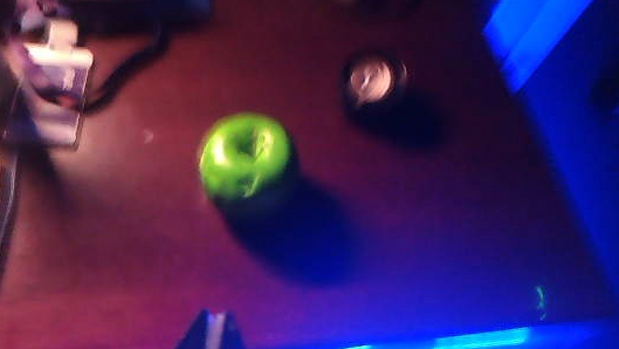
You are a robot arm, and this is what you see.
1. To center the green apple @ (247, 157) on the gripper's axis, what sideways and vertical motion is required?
0.8 cm to the left, 15.1 cm down
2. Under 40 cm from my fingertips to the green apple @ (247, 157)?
yes
